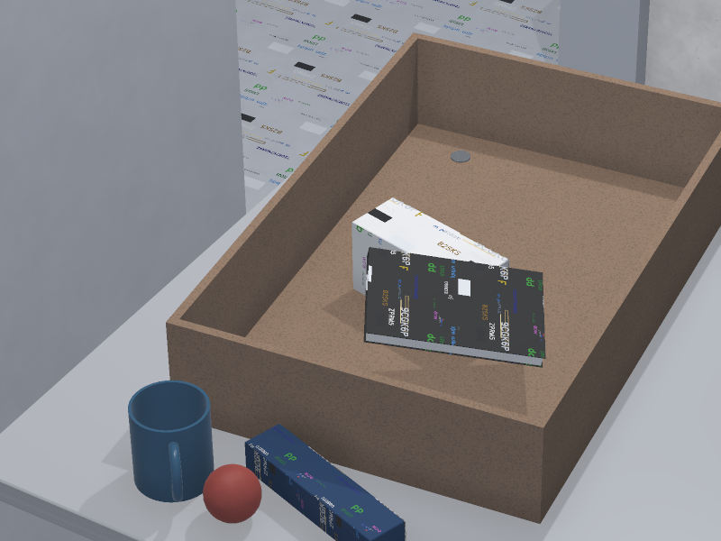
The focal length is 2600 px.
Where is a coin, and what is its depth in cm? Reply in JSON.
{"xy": [460, 156], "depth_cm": 299.9}
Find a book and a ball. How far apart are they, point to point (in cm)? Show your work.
Book: pixel (454, 307), depth: about 260.6 cm
Ball: pixel (232, 493), depth: about 246.8 cm
Gap in the image plane: about 27.7 cm
Depth gap = 260.6 - 246.8 = 13.8 cm
Straight-line distance = sqrt(gap in the image plane^2 + depth gap^2) = sqrt(27.7^2 + 13.8^2) = 30.9 cm
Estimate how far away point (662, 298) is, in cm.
272.7
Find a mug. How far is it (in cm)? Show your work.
Pixel: (170, 440)
Edges: (131, 443), (212, 438)
Size in the image = sqrt((212 - 131)^2 + (443 - 438)^2) = 81 px
Real size: about 7.8 cm
Distance = focal length * real size / size in the image = 2600 * 7.8 / 81 = 250.4 cm
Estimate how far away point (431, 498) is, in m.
2.53
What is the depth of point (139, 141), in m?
3.13
